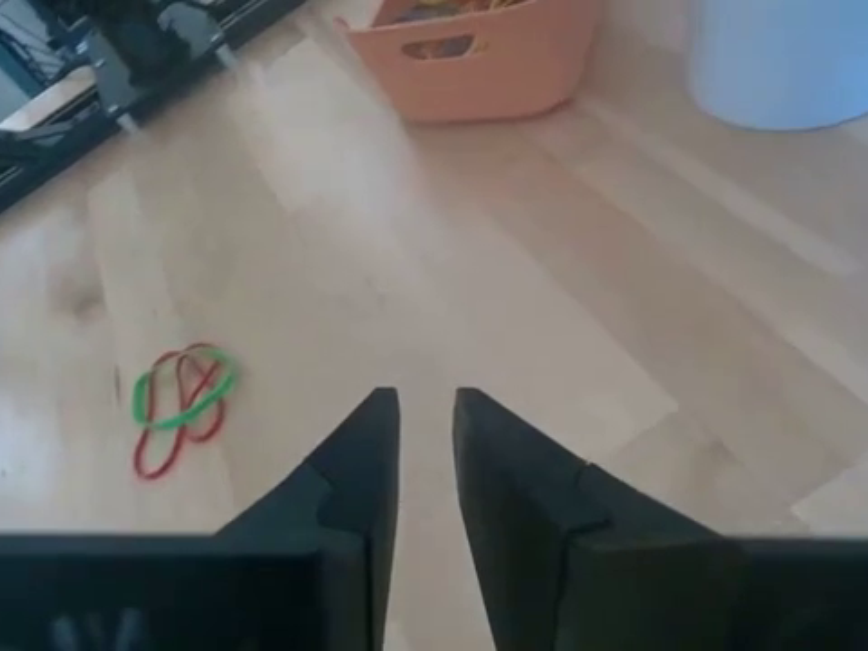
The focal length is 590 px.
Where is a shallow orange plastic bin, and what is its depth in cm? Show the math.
Location: (514, 75)
Opposite edges: (364, 60), (584, 60)
Span in pixels = 584 - 364 = 220 px
True span ~ 12.1 cm
Depth = focal length * true span / span in pixels = 590 * 12.1 / 220 = 32.5 cm
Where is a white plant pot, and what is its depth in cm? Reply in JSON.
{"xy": [800, 62], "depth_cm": 24.0}
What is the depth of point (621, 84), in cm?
33.3
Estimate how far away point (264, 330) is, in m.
0.338
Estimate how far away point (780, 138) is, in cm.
27.6
